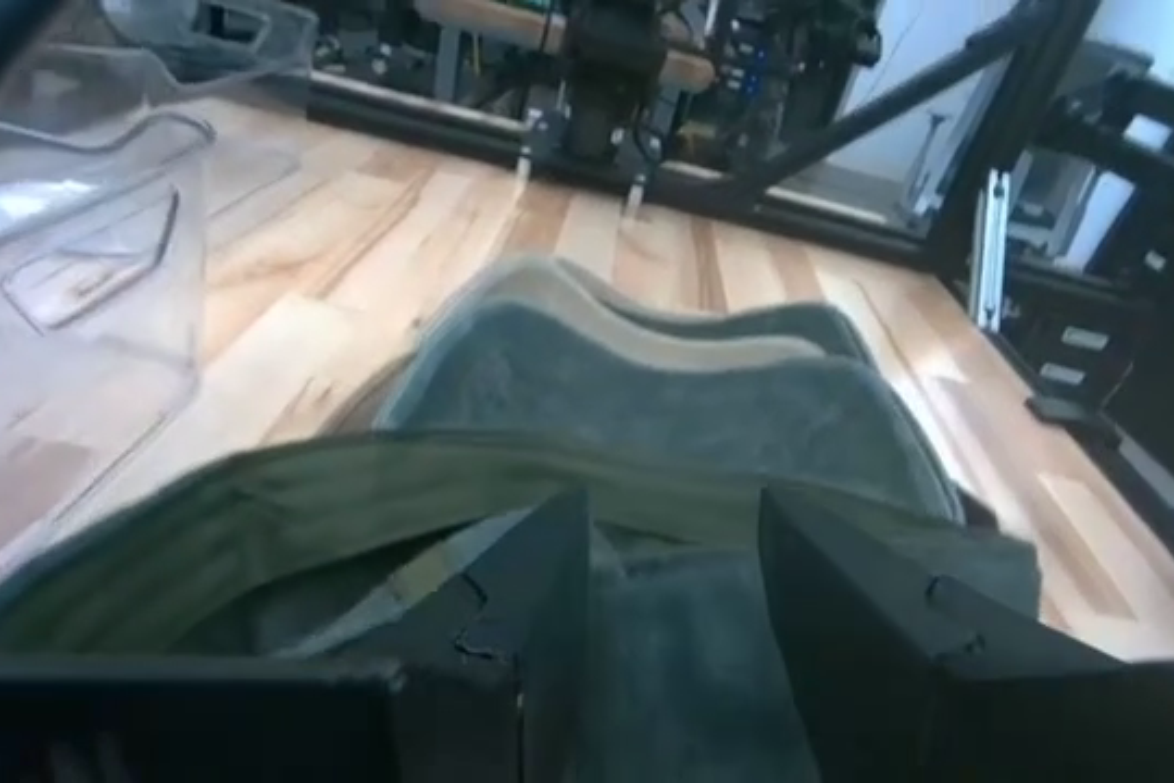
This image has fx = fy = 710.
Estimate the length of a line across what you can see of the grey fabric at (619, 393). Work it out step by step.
Physical span: about 16.1 cm
Edge pixels: (416, 360), (926, 443)
Span in pixels = sqrt((926 - 416)^2 + (443 - 360)^2) = 517 px
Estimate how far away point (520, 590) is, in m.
0.070
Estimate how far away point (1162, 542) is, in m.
0.378
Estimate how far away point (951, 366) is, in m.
0.512
